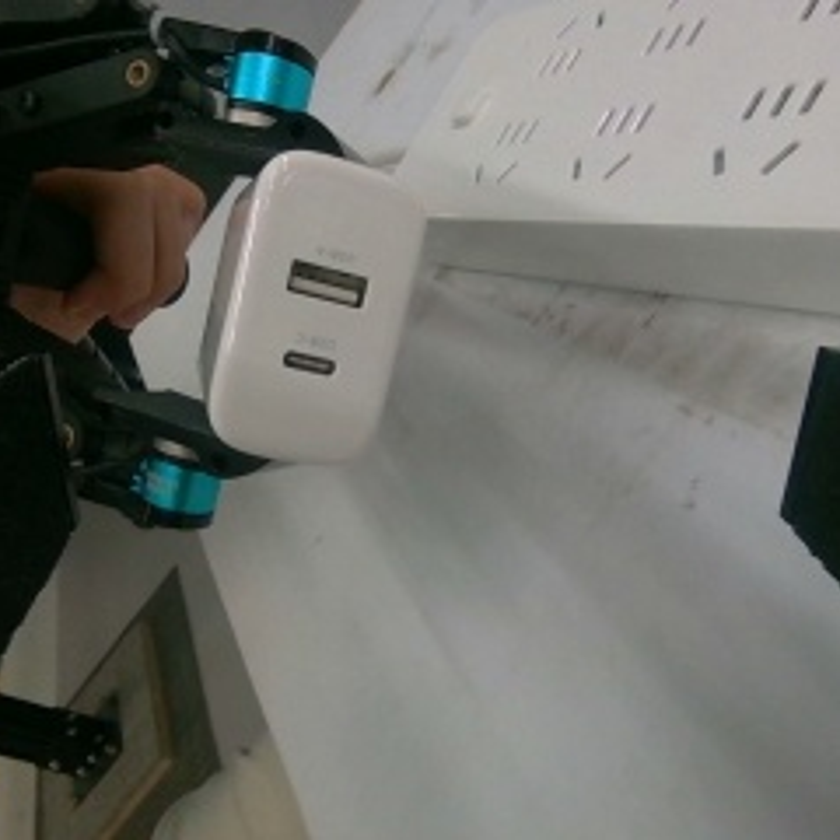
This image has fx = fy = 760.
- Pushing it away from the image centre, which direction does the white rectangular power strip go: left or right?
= right
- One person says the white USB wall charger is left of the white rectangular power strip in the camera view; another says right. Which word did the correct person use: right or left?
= left
